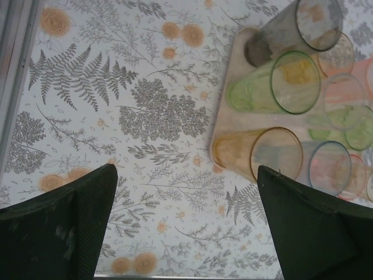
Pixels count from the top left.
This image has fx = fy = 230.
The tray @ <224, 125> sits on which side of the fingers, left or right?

In the photo, the tray @ <224, 125> is found to the right of the gripper.

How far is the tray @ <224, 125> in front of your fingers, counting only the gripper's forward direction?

The remaining forward travel before the fingers are even with the tray @ <224, 125> is 21.2 cm.

